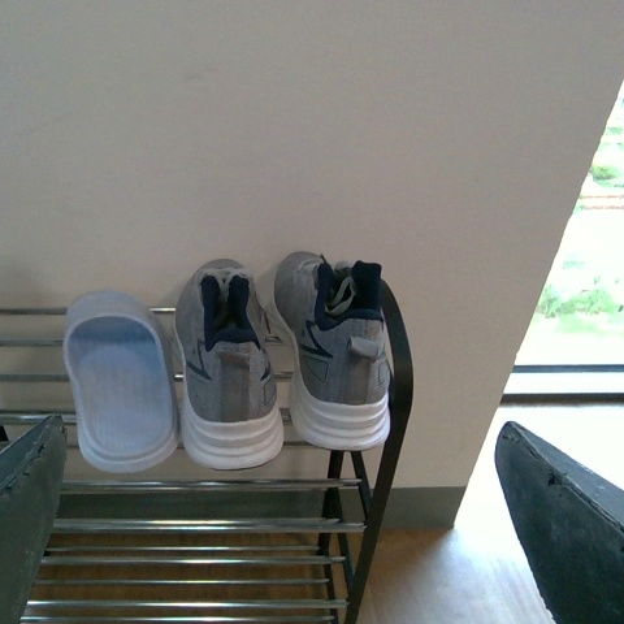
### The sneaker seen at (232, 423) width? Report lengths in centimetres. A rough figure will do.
7 cm.

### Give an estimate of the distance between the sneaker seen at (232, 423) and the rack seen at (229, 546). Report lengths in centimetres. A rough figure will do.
61 cm.

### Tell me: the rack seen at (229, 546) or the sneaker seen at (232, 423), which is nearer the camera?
The sneaker.

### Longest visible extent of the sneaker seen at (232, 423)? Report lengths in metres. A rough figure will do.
0.18 m.

